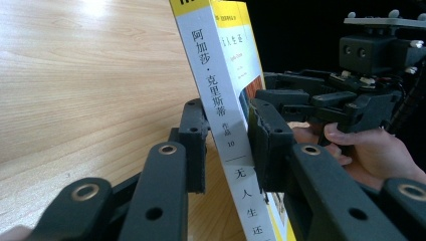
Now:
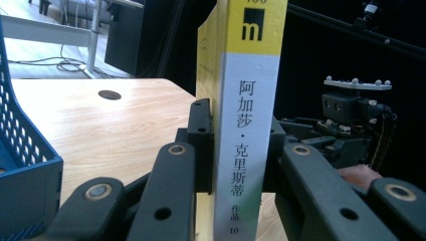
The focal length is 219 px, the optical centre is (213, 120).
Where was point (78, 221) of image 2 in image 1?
on the gripper
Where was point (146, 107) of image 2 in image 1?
[134, 11]
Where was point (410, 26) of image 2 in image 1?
out of view
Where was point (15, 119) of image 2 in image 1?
out of view
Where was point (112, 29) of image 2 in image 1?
out of view
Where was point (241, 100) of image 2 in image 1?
moved
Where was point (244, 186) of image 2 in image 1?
moved
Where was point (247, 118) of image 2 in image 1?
moved
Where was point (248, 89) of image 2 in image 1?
moved
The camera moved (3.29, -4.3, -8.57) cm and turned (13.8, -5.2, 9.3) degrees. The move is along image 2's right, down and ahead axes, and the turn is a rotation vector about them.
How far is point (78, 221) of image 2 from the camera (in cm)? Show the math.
Same point in image 1: it moves with the camera, so can't triangulate
Depth by eye: about 4.8 cm
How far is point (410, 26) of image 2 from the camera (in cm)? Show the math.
Same point in image 1: out of view, so can't triangulate
Depth by eye: about 92.3 cm
